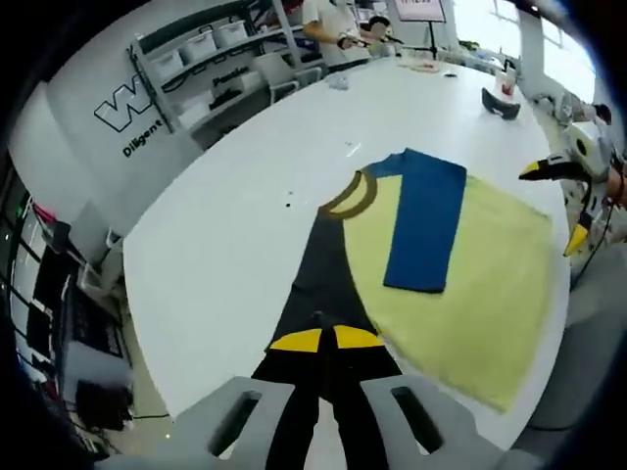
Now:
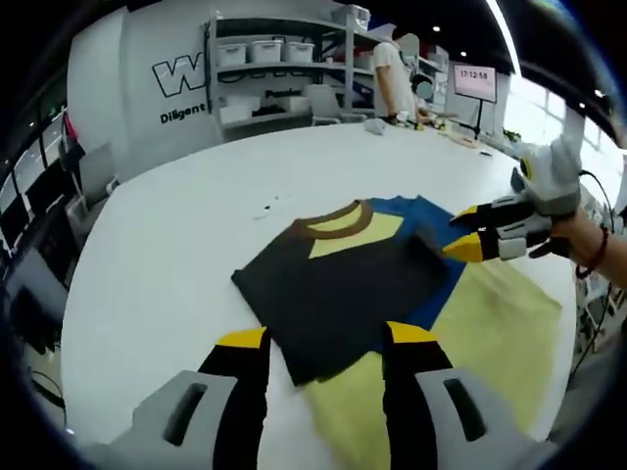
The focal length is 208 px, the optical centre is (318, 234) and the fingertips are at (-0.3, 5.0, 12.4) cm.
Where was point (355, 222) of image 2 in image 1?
[366, 193]
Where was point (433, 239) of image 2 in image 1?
[433, 186]
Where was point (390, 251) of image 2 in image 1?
[403, 209]
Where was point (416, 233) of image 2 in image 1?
[418, 186]
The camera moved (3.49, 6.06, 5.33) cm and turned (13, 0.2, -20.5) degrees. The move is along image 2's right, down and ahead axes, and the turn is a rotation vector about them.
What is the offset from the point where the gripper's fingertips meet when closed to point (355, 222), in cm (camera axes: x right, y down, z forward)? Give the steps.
Same point in image 1: (366, 193)
Lens distortion: small
With the camera's turn undone = (366, 193) rotated by (-13, -0.2, 20.5) degrees = (368, 259)
Disparity in y = 259 - 222 = 37 px
Pixels from centre = 259 - 234 = 25 px
Depth = (focal length · move down - pixels from centre · move ahead) / disparity = (208 · 6.06 - 25 · 5.33) / 37 = (1260.48 - 133.25) / 37 = 1127.23 / 37 = 30.5 cm
Right of the camera = (x - centre x) · depth / focal length = (355 - 318) · 30.5 / 208 = 5.4 cm
Down from the camera = (y - centre y) · depth / focal length = (222 - 234) · 30.5 / 208 = -1.8 cm
Offset = (right, down, depth) - fingertips = (5.4, -1.8, 30.5) - (-0.3, 5.0, 12.4) = (5.7, -6.8, 18.1) cm
Would the fingertips close on that exact spot? no
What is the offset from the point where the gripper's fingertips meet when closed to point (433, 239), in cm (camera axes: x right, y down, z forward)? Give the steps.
Same point in image 1: (433, 186)
Lens distortion: noticeable, but triangulation still works here
With the camera's turn undone = (433, 186) rotated by (-13, -0.2, 20.5) degrees = (433, 276)
Disparity in y = 276 - 239 = 37 px
Pixels from centre = 276 - 234 = 42 px
Depth = (focal length · move down - pixels from centre · move ahead) / disparity = (208 · 6.06 - 42 · 5.33) / 37 = (1260.48 - 223.86) / 37 = 1036.62 / 37 = 28.0 cm
Right of the camera ≈ 17.4 cm
Down from the camera ≈ 0.7 cm
Offset = (right, down, depth) - fingertips = (17.4, 0.7, 28.0) - (-0.3, 5.0, 12.4) = (17.7, -4.3, 15.6) cm
Would the fingertips close on that exact spot? no
